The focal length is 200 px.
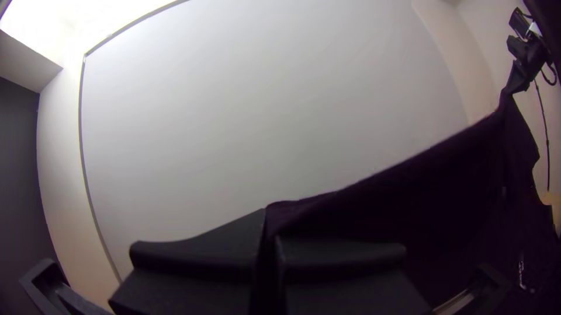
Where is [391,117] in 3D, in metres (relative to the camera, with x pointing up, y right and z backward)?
(0.167, 0.478, -0.648)

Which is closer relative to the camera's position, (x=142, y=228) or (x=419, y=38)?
(x=142, y=228)

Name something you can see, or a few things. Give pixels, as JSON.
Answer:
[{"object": "t-shirt", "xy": [455, 192]}]

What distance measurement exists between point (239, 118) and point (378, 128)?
1.625 ft

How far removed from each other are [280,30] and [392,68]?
19.03 inches

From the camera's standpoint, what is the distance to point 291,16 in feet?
2.144

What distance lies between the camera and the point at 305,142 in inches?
24.99

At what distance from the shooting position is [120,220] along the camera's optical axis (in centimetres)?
60.3

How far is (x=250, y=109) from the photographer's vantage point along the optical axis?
25.04 inches

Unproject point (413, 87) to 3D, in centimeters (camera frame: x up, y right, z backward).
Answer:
(32.1, 63.5, -65.6)

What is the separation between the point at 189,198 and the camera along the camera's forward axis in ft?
2.023

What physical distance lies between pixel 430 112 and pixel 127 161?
49.65 inches

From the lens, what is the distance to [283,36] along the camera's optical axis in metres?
0.649

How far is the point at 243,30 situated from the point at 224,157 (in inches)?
19.37

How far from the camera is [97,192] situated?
608 millimetres

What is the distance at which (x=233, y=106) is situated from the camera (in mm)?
635
